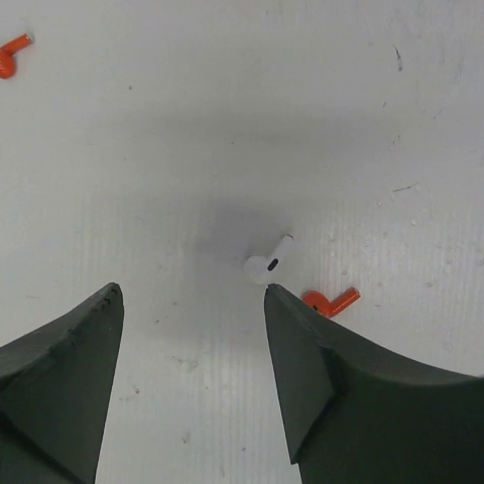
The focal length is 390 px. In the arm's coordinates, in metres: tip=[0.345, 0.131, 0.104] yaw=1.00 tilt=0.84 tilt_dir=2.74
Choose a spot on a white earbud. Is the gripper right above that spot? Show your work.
White earbud: at (260, 267)
Going straight down, the gripper lands at: (222, 266)
Gap right in the image ≈ 0.023 m
Gap up in the image ≈ -0.001 m
Image right, in the arm's axes = (cos(yaw), sin(yaw)) = (cos(1.00), sin(1.00)) = (0.540, 0.841)
Image up, in the arm's axes = (-sin(yaw), cos(yaw)) = (-0.841, 0.540)
Move = gap right · image right + gap up · image up = 0.023 · (0.540, 0.841) + (-0.001) · (-0.841, 0.540) = (0.013, 0.019) m
Target = tip + move = (0.345, 0.131) + (0.013, 0.019) = (0.358, 0.150) m
Length of the move = √(0.013² + 0.019²) = 0.023 m
Lined up (within 0.02 m)? 0.023 ≥ 0.02, so no
